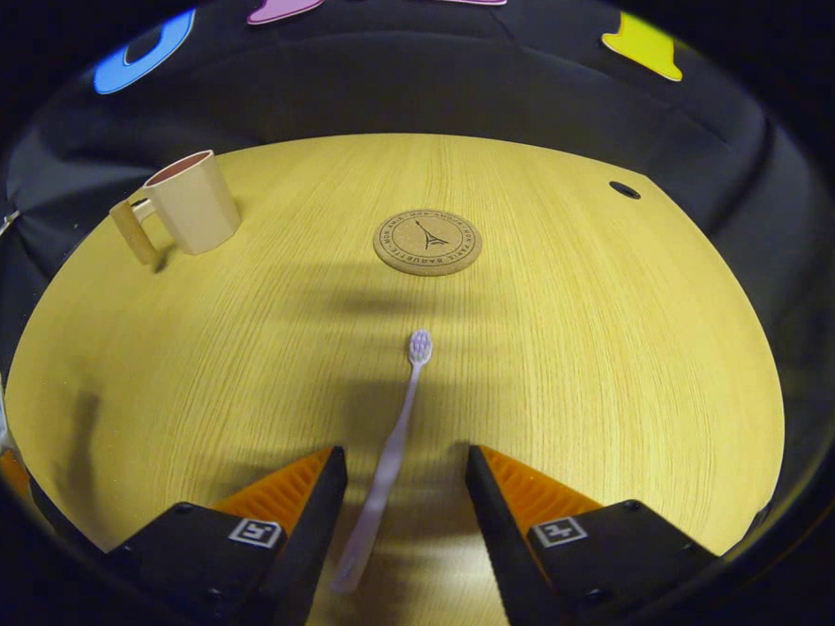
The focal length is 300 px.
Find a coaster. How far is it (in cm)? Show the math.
Pixel: (425, 240)
Opposite edges: (374, 242), (481, 242)
Size in pixels = 481 - 374 = 107 px
True size ~ 9.4 cm
Depth = focal length * true size / size in pixels = 300 * 9.4 / 107 = 26.4 cm
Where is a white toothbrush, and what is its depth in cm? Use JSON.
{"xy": [359, 546], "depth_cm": 12.1}
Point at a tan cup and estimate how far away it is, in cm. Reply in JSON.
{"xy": [183, 193], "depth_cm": 20.1}
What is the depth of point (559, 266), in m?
0.24
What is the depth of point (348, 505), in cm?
14.0
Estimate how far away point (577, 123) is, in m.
0.34
